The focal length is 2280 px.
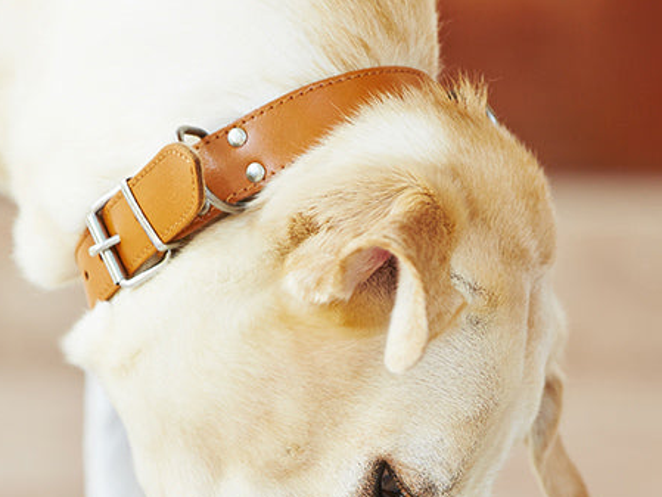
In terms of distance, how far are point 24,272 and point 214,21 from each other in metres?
0.39

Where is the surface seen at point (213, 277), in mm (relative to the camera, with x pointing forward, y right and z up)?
(2131, -110, -28)

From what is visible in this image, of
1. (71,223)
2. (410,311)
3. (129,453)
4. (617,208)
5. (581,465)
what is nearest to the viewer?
(410,311)

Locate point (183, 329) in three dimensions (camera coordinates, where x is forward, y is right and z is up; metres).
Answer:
(2.15, -0.14, -0.08)

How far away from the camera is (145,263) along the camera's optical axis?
85.9 inches

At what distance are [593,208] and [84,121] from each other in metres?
5.54

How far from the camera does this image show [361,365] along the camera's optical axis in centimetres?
205

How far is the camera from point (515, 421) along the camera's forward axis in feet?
7.01

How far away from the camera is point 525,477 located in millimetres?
5259

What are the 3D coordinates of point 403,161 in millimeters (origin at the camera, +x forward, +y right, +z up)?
(2045, 65, 78)

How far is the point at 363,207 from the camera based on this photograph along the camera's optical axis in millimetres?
1980

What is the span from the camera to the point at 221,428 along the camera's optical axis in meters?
2.14

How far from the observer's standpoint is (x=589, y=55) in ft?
31.8

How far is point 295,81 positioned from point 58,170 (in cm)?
28

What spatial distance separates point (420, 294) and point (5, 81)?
2.17ft

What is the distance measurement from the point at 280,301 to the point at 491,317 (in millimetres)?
192

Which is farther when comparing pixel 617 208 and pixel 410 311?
pixel 617 208

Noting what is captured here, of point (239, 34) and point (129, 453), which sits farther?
point (129, 453)

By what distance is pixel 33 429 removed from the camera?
5.74 meters

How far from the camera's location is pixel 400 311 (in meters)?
1.91

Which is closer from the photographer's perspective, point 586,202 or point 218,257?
point 218,257

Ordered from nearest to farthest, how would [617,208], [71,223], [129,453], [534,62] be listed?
[71,223] → [129,453] → [617,208] → [534,62]

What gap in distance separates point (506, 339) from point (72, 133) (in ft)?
1.67
